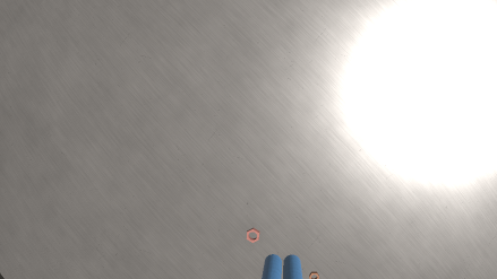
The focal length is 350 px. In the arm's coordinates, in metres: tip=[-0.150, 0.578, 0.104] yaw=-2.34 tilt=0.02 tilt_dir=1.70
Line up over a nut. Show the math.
Nut: at (249, 237)
Going straight down, the gripper lands at: (286, 200)
Gap right in the picture ≈ -0.037 m
Gap up in the picture ≈ -0.040 m
Picture right, in the arm's axes = (cos(yaw), sin(yaw)) = (cos(-2.34), sin(-2.34)) = (-0.696, -0.718)
Picture up, in the arm's axes = (-sin(yaw), cos(yaw)) = (0.718, -0.696)
Move = gap right × picture right + gap up × picture up = -0.037 × (-0.696, -0.718) + (-0.040) × (0.718, -0.696) = (-0.003, 0.054) m
Goal = tip + move = (-0.150, 0.578) + (-0.003, 0.054) = (-0.153, 0.632) m
Length of the move = √((-0.003)² + 0.054²) = 0.054 m
Lined up to begin with (within 0.02 m)? 0.054 ≥ 0.02, so no
